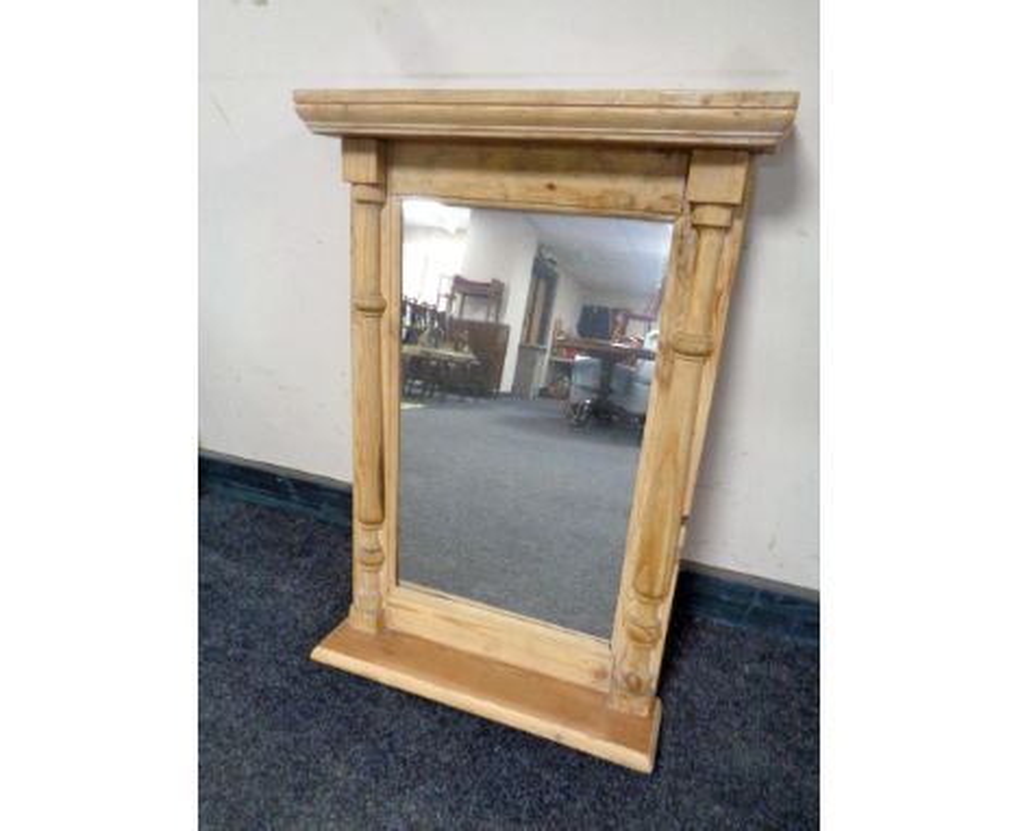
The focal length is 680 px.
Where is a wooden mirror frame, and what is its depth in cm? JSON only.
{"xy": [588, 181], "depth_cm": 73.0}
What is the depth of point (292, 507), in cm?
128.7
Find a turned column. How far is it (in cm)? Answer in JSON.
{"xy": [673, 420], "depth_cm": 73.8}
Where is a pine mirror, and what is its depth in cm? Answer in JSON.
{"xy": [536, 386], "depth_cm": 83.0}
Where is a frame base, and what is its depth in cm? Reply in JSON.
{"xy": [499, 692], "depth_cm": 86.2}
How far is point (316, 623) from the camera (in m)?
0.990
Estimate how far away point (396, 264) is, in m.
0.826
